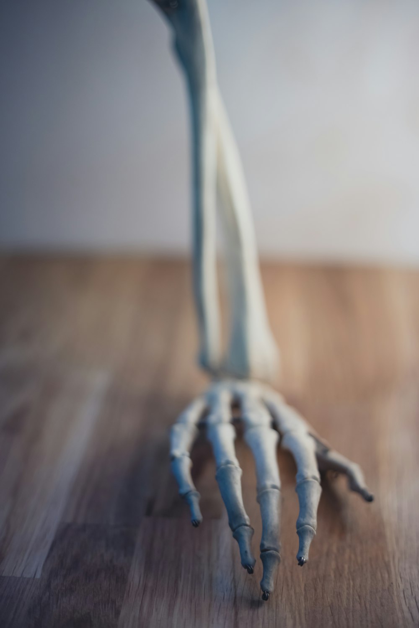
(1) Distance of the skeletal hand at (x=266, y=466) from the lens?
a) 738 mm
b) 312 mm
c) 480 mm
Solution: c
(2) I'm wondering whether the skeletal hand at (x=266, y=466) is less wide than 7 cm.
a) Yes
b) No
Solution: b
